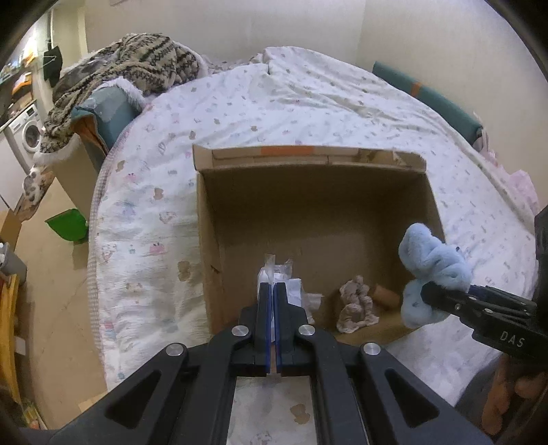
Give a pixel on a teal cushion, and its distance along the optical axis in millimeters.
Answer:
[428,99], 763 millimeters

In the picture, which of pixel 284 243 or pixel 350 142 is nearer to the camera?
pixel 284 243

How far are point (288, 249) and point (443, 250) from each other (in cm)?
18.9

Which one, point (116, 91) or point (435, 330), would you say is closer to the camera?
point (435, 330)

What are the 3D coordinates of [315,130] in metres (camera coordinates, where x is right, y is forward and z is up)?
(0.123, 0.528, 0.285)

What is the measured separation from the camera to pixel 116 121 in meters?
0.34

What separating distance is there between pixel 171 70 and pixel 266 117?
43.9 cm

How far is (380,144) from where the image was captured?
1.794ft

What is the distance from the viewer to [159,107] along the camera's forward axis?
43.6 centimetres

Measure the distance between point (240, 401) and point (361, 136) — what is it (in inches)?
27.20

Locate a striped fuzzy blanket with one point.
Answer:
(137,65)

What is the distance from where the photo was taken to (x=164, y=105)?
1.497 ft

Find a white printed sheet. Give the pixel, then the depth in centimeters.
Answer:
(164, 192), 34.4 centimeters

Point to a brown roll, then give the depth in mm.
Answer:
[385,294], 265 mm

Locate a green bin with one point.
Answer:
(67, 224)

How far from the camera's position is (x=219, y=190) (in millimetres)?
214

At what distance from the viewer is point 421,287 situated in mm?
139

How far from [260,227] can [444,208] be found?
1.482 ft

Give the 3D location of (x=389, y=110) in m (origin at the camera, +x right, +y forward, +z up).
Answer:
(0.532, 0.722, 0.549)

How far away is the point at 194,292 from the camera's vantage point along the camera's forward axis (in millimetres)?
258

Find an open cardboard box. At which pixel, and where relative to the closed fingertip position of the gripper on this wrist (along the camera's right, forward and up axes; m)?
(319, 192), offset (0.060, 0.126, 0.086)

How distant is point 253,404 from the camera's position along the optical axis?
0.592 ft

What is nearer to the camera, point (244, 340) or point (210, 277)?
point (244, 340)
